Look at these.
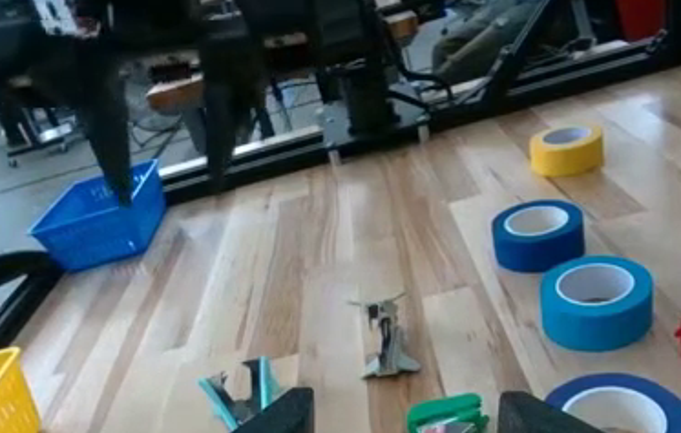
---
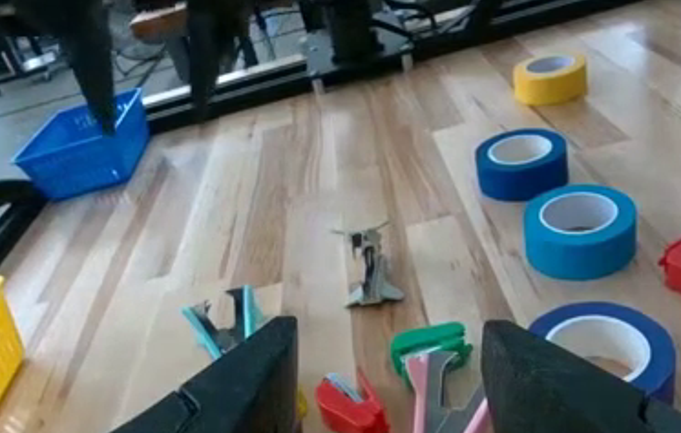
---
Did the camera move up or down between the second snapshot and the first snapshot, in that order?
up
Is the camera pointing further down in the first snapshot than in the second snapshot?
no
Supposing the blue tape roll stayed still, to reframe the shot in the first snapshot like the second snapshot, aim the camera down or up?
down
